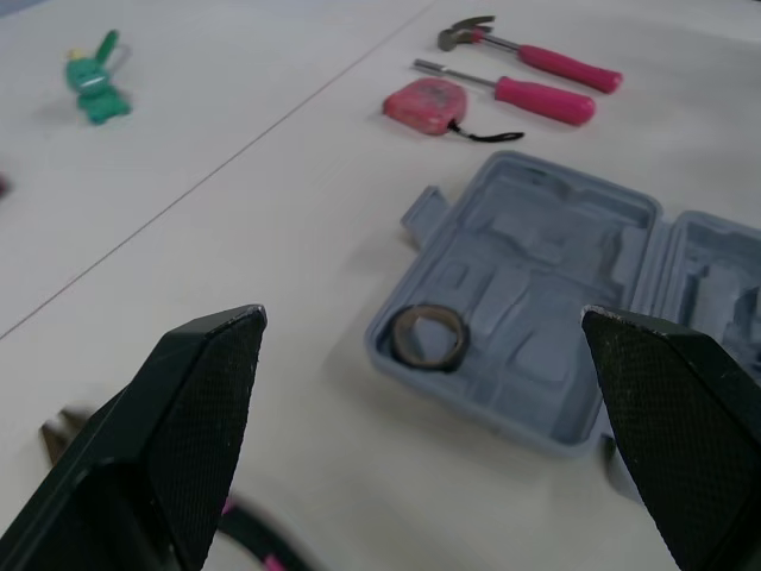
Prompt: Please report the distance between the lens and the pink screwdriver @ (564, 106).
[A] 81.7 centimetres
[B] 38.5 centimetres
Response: [B]

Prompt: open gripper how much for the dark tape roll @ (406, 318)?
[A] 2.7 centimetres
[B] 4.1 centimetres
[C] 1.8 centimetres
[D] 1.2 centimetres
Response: [B]

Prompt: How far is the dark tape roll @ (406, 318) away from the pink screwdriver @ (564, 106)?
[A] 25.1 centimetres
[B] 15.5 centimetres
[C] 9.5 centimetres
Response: [A]

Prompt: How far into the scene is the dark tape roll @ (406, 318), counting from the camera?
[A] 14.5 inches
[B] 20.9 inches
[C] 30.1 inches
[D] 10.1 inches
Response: [D]

